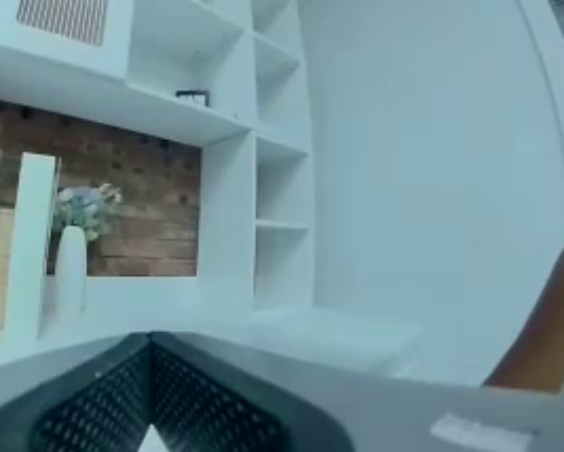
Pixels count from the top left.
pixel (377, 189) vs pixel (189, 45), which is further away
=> pixel (377, 189)
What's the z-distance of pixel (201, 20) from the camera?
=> 81.3 cm
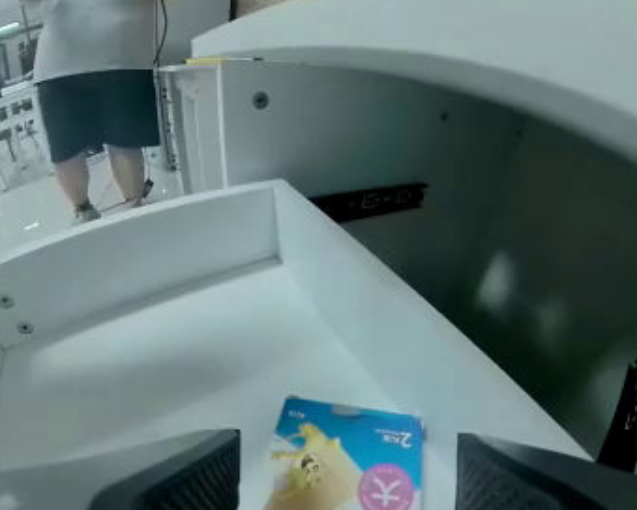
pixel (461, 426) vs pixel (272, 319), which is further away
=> pixel (272, 319)
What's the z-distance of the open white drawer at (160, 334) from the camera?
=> 21.2 cm
